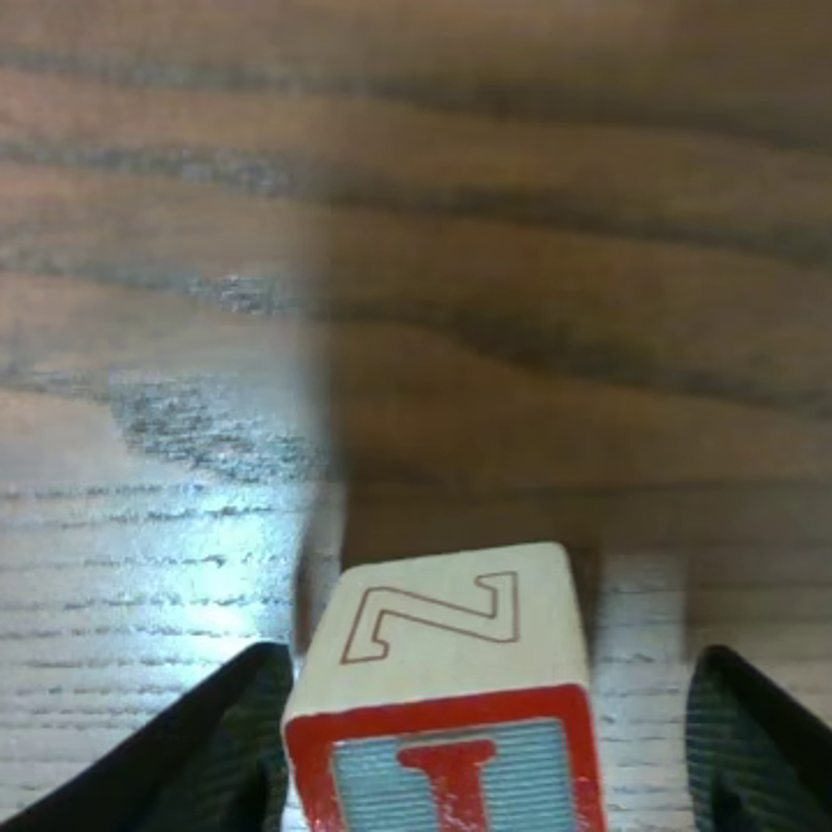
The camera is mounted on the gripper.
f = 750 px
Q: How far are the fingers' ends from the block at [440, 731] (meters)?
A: 0.027 meters
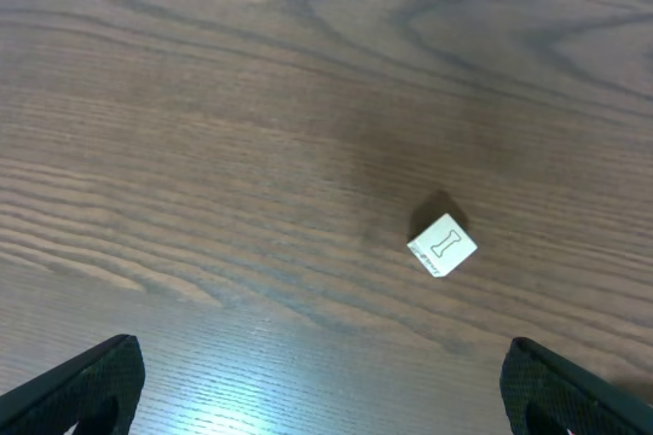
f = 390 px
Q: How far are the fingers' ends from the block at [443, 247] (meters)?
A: 0.181 meters
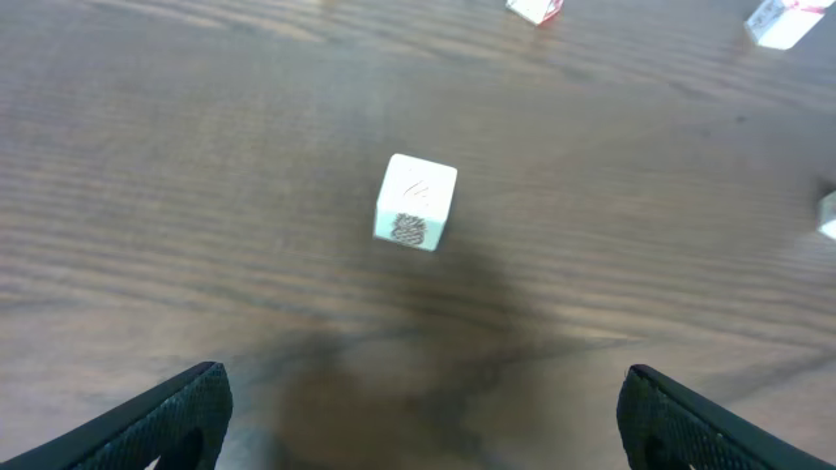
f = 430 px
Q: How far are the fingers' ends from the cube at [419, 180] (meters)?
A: 0.108 meters
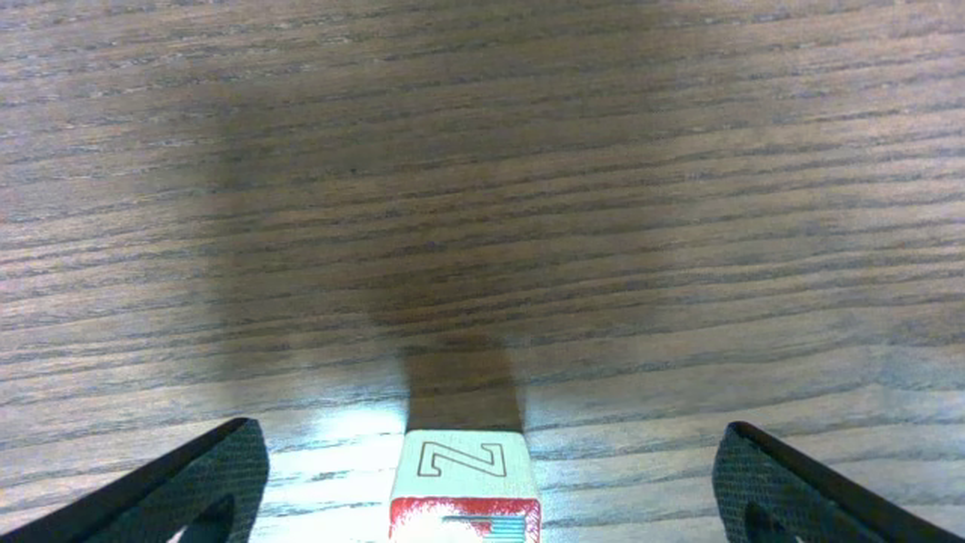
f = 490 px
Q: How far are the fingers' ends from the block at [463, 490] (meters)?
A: 0.010 meters
